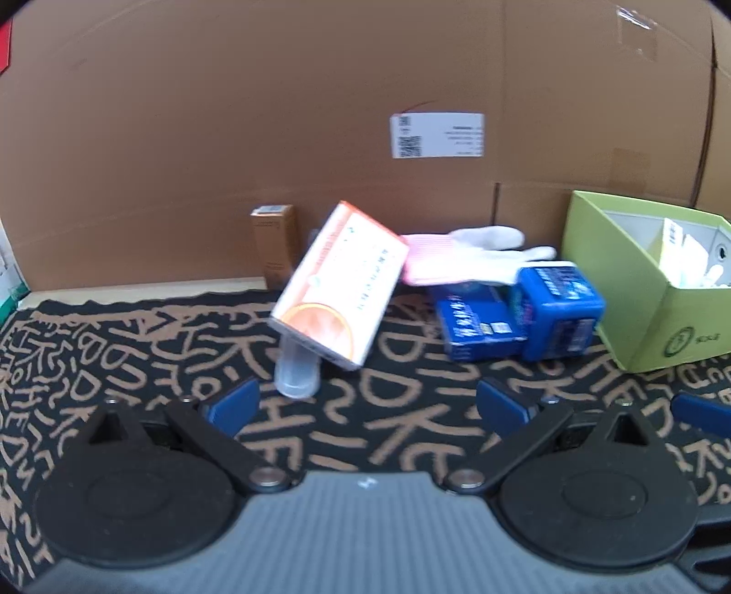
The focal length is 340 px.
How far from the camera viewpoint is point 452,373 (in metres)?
0.22

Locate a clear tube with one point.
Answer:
(297, 370)

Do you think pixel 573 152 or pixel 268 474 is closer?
pixel 268 474

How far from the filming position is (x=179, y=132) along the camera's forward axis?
24.8 cm

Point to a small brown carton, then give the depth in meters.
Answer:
(274, 245), 0.291 meters

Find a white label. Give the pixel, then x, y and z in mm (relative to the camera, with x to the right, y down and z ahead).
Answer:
(437, 135), at (60, -137, 265)

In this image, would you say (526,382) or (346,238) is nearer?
(526,382)

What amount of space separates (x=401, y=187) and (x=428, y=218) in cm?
4.1

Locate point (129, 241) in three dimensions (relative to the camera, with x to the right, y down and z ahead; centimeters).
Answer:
(-26.4, -5.9, 30.6)

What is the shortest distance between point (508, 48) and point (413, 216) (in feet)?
0.60

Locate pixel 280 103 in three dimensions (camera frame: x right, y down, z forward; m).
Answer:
(-0.072, -0.159, 0.243)

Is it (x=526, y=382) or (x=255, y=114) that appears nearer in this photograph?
(x=526, y=382)

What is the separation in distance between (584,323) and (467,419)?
0.11 metres

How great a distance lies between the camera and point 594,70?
216mm

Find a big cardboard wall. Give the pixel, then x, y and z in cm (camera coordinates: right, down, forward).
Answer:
(320, 114), at (-3.9, -14.9, 25.2)

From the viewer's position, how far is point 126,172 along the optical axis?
0.26 m

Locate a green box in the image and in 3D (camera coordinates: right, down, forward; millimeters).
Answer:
(649,279), at (202, -11, 181)

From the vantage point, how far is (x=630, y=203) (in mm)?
278

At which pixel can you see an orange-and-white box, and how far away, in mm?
[341,286], 236 mm

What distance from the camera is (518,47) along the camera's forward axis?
0.699 ft

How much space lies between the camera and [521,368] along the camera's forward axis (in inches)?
8.81

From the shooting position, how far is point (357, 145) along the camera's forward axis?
26.9 centimetres

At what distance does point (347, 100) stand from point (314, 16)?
0.268 feet
